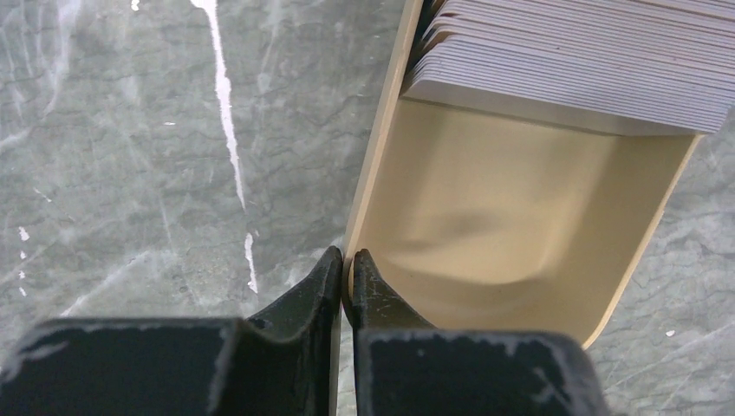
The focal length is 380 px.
- the camera and point x=250, y=250 less than 40 cm apart?
- Yep.
- Point x=718, y=86 is how far from the cards at x=572, y=78 (centimetres)? No need to be exact. Reply in plain English.
- The 3D distance between the cards at x=572, y=78 and point x=718, y=86 comes to 5 cm.
- nearer the camera? point x=421, y=63 or point x=130, y=86
Reply in plain English.
- Between point x=421, y=63 and point x=130, y=86, the one that comes first in depth is point x=421, y=63.
